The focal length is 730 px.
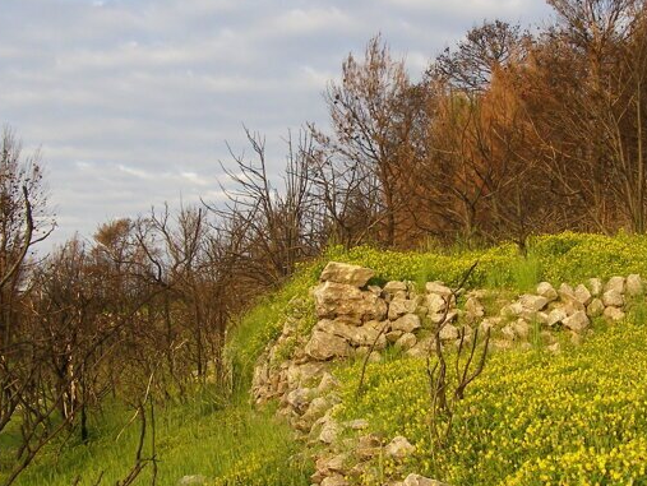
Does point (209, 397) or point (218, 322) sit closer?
point (209, 397)

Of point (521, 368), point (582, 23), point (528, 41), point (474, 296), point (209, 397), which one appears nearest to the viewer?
point (521, 368)

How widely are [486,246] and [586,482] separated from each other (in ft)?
29.7

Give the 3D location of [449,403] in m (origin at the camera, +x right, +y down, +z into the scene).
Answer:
(0.92, 1.17, 5.22)

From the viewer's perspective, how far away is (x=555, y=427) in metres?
4.35

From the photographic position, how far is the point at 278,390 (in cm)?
922

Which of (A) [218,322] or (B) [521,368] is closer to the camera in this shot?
(B) [521,368]

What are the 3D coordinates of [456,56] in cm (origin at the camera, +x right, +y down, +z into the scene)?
(473, -665, 2549)

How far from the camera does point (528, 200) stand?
16439mm

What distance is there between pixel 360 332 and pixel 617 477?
18.8 feet

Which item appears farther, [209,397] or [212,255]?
[212,255]

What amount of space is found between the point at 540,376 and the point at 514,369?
2.07 feet

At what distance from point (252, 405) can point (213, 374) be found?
2.56 meters

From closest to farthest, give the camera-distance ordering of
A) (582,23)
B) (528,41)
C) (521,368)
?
(521,368), (582,23), (528,41)

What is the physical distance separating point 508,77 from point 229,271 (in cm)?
873

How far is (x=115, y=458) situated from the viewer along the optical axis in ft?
28.4

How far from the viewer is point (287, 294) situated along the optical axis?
11.5 metres

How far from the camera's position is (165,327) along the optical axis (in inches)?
580

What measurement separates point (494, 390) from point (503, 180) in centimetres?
1082

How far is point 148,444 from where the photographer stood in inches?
358

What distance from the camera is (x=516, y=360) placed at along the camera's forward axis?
6.44m

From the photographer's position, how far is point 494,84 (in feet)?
58.5

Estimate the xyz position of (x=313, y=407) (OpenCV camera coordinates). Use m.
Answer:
(-0.09, 1.62, 7.18)
